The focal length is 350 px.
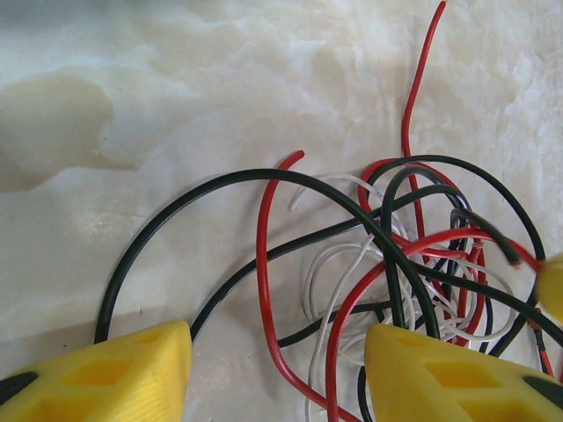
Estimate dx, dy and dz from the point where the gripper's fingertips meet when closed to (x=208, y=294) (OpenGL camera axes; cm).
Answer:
(-2.2, 0.9, -1.6)

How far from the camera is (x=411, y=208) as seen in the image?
0.17 metres

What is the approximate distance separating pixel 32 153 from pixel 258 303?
3.14 inches

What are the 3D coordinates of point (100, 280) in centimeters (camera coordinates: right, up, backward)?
(-4.7, -1.8, -9.2)

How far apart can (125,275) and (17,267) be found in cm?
2.5

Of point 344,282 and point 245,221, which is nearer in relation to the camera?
point 245,221

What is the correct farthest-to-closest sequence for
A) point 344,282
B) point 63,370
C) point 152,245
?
point 344,282
point 152,245
point 63,370

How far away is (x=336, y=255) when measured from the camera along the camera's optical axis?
14.3 cm

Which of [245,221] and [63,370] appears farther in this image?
[245,221]

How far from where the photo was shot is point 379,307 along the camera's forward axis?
5.94 inches

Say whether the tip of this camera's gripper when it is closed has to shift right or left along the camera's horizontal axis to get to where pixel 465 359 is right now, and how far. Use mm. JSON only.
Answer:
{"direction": "right", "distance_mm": 39}

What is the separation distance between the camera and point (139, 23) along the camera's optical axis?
99mm

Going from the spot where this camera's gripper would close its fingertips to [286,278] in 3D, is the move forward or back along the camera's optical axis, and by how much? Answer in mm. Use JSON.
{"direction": "forward", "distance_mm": 34}

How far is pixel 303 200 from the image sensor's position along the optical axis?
0.13 m

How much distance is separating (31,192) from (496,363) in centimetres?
11.1

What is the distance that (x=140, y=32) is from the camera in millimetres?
99

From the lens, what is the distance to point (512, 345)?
244 millimetres

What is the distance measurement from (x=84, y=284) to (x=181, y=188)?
3.7cm

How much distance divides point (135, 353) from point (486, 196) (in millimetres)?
230

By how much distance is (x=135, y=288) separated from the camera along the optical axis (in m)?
0.10

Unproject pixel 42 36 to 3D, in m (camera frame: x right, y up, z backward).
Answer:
(-0.058, 0.044, -0.085)

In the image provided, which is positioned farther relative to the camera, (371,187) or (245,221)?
(371,187)

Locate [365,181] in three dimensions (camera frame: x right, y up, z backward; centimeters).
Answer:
(3.9, 1.4, -15.1)

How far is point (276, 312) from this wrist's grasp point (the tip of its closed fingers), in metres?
0.03

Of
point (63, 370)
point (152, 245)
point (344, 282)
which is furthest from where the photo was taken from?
point (344, 282)

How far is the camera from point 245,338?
0.12 m

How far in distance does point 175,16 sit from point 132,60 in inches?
0.83
